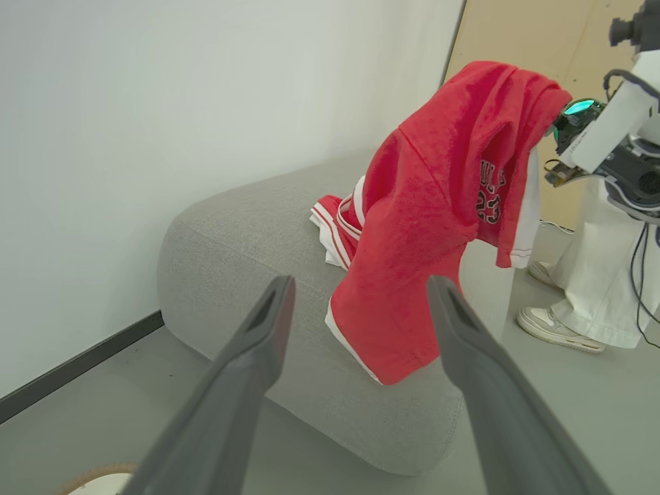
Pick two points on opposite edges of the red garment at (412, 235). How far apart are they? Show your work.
Physical size ≈ 29.5 cm
Endpoints: (334, 333), (542, 76)
Size in pixels = sqrt((542 - 334)^2 + (333 - 76)^2) = 331 px
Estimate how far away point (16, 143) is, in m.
0.386
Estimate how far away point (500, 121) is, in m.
0.242
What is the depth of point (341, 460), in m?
0.564
